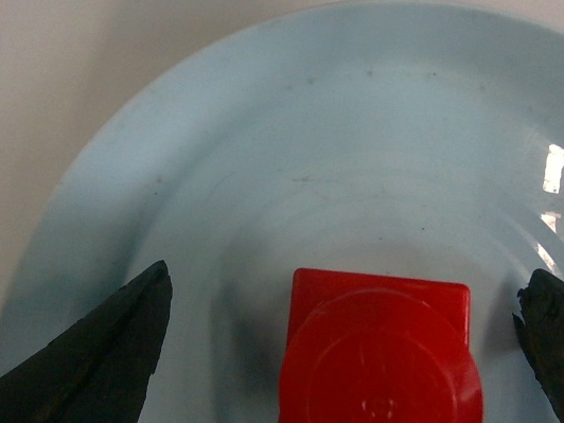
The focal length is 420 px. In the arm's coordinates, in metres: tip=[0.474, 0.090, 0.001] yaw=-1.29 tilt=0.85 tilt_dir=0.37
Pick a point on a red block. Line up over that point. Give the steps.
Red block: at (381, 353)
Going straight down, the gripper lands at: (348, 276)
Offset right in the image ≈ 0.006 m
Offset up in the image ≈ -0.014 m
Image right, in the arm's axes = (cos(yaw), sin(yaw)) = (cos(-1.29), sin(-1.29)) = (0.277, -0.961)
Image up, in the arm's axes = (-sin(yaw), cos(yaw)) = (0.961, 0.277)
Move = offset right · image right + offset up · image up = 0.006 · (0.277, -0.961) + (-0.014) · (0.961, 0.277) = (-0.012, -0.010) m
New position = tip + move = (0.474, 0.090) + (-0.012, -0.010) = (0.462, 0.080) m
Distance to move = √((-0.012)² + (-0.010)²) = 0.016 m
Lined up to begin with (within 0.02 m)? 0.016 < 0.02, so yes
